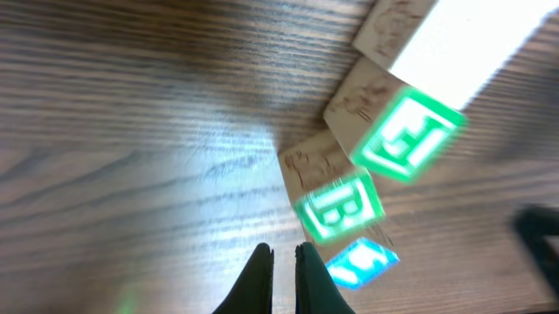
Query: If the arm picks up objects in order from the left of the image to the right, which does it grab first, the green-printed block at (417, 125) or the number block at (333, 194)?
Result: The number block
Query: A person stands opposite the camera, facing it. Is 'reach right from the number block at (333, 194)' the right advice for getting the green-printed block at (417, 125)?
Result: No
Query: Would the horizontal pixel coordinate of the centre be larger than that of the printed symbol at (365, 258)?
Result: No
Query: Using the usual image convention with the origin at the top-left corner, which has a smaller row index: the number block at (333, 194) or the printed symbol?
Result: The number block
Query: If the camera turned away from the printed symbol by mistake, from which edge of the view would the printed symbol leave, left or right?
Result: Right
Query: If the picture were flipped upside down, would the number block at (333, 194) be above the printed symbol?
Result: No
